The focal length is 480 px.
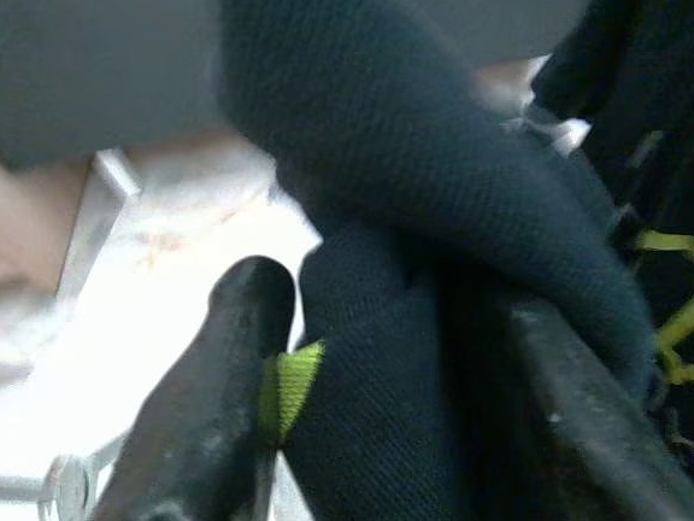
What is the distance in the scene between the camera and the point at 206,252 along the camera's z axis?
3.226 feet

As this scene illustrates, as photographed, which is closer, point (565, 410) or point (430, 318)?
point (565, 410)

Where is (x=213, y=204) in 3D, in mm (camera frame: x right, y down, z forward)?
(-294, -124, 1056)

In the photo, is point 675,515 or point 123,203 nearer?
point 675,515

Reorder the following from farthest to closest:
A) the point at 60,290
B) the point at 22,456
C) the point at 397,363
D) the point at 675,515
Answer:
1. the point at 60,290
2. the point at 22,456
3. the point at 397,363
4. the point at 675,515

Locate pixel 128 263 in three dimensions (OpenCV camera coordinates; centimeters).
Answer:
(-45.8, 0.6, 99.4)

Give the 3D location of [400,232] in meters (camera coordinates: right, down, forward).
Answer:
(0.008, -0.004, 0.075)

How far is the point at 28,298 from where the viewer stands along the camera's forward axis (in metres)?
0.979

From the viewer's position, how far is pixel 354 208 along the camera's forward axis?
0.233 feet

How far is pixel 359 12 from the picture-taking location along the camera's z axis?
63mm

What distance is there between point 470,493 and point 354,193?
0.049 meters

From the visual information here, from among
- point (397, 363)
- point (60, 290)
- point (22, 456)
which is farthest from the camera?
point (60, 290)

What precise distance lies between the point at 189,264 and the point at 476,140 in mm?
964

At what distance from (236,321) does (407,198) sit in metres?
0.031

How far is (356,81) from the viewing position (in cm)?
6.4

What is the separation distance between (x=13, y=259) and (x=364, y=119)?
102.4 centimetres

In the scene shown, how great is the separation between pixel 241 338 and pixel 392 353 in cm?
2.3

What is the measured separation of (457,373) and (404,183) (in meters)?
0.035

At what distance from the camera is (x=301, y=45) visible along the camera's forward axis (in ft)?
0.206

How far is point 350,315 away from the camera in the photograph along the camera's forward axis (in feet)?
0.253

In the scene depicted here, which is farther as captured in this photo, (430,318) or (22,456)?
(22,456)

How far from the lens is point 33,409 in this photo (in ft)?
2.762

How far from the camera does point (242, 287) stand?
8.3cm
